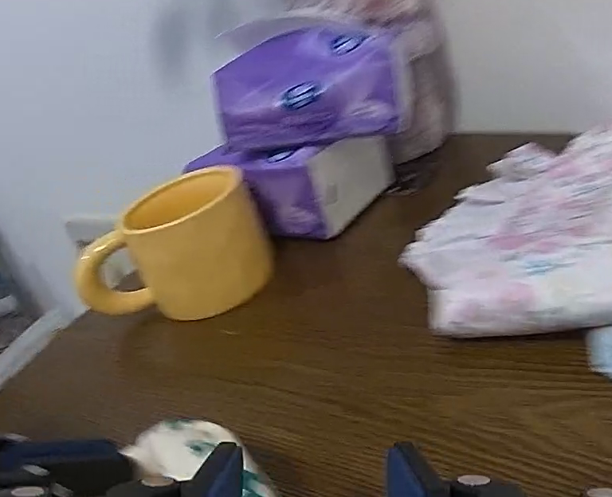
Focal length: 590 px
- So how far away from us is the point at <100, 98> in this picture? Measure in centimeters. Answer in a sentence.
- Measured from the camera, the point at <100, 98> is 94.9 centimeters away.
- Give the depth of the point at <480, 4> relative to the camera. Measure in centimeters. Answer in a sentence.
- Seen from the camera, the point at <480, 4> lies at a depth of 52.5 centimeters.
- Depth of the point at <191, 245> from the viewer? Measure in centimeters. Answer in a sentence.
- The camera sees the point at <191, 245> at a depth of 39.0 centimeters.
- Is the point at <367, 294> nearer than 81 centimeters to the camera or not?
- Yes
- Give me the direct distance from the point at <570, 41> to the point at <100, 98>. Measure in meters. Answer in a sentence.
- The point at <570, 41> and the point at <100, 98> are 0.748 meters apart.
